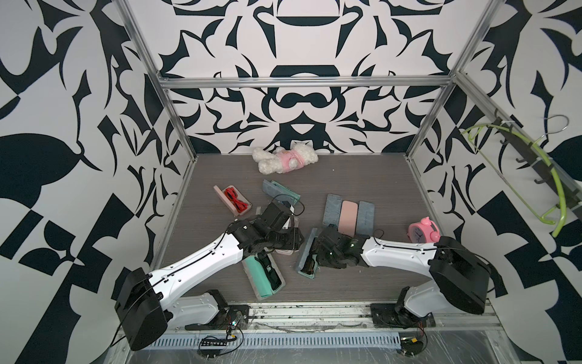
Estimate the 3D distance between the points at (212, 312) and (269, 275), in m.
0.246
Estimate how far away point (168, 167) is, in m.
1.047
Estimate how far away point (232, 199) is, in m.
1.036
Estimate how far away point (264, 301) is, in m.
0.785
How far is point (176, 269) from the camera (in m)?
0.443
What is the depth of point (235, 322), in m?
0.726
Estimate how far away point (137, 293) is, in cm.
43.7
